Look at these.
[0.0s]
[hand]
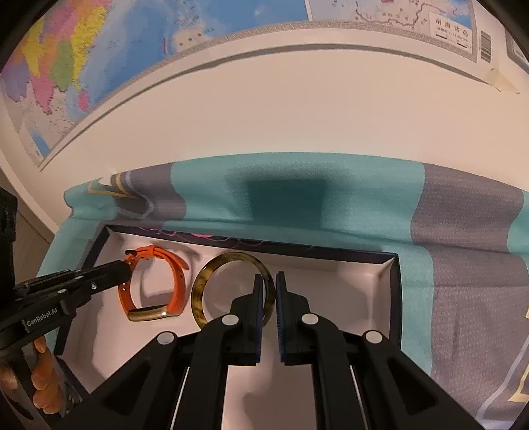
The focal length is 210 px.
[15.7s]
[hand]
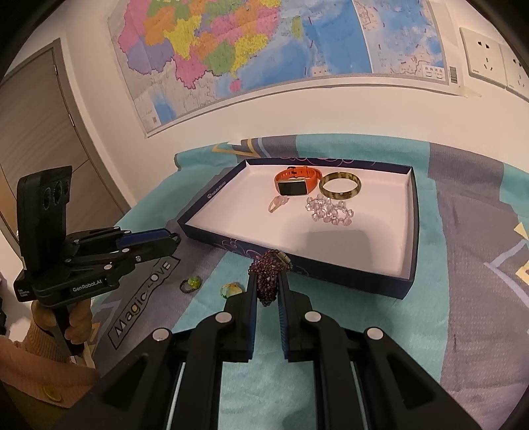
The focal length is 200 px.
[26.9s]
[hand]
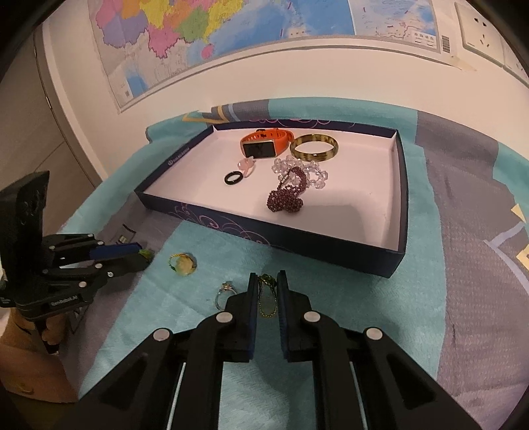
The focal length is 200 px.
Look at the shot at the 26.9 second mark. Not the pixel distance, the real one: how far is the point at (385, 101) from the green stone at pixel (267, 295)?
~32.4 cm
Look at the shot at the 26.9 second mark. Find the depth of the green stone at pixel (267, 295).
~12.6 cm
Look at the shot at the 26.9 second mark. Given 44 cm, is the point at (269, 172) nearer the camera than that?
Yes
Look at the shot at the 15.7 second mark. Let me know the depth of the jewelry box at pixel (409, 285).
~12.4 cm
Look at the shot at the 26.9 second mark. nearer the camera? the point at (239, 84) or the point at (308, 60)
The point at (308, 60)
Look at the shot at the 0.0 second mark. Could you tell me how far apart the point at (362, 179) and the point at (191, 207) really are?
~18.9 cm
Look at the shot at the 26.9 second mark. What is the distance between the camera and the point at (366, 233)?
~14.8 cm
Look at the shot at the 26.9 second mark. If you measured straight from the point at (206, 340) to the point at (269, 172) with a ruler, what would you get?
~19.7 cm
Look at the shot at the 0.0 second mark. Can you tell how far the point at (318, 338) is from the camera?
~6.3 cm
